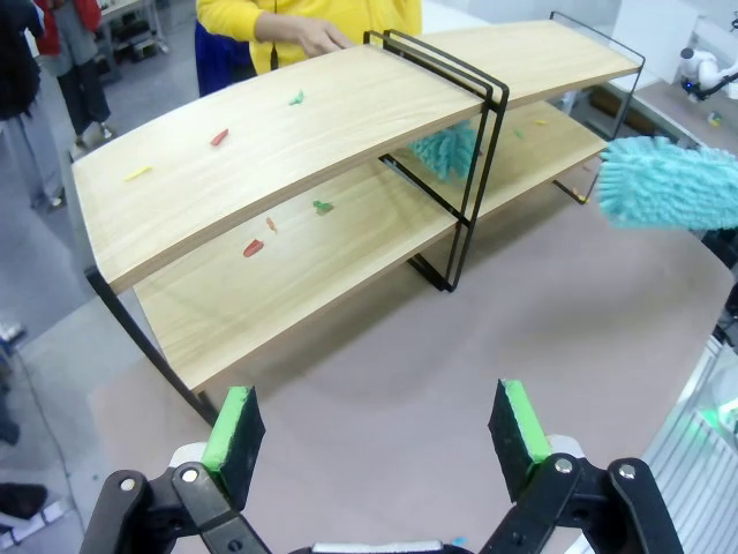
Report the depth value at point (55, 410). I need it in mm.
1356 mm
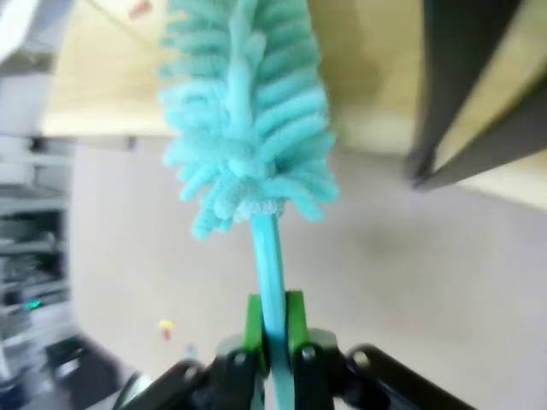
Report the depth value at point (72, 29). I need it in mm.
275 mm
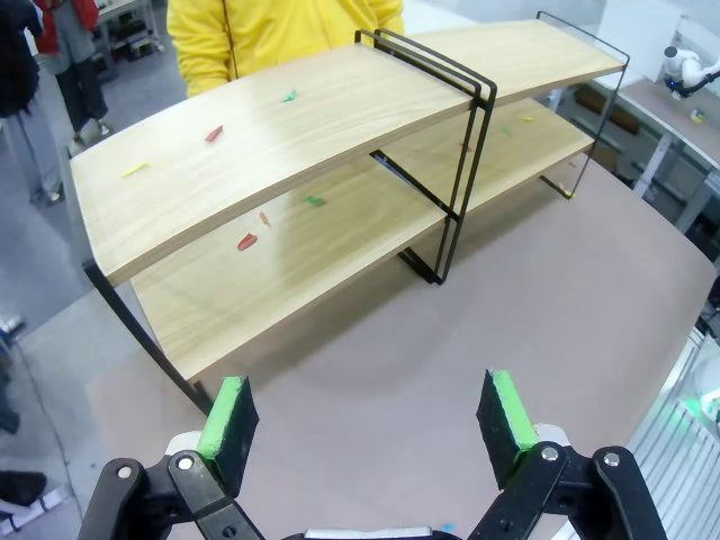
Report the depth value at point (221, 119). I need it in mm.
367 mm
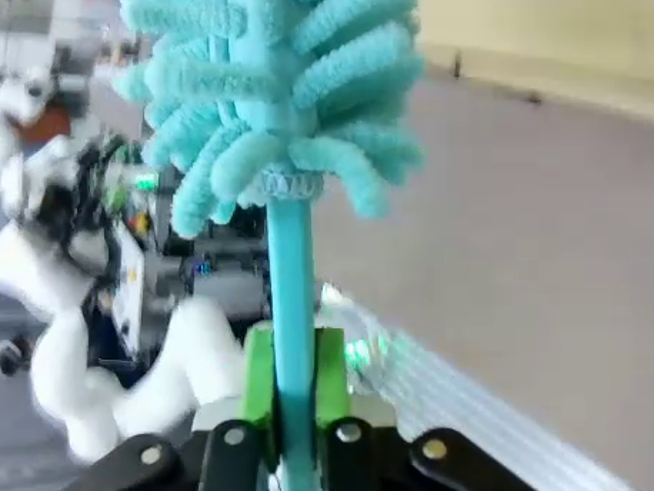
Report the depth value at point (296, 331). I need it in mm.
119 mm
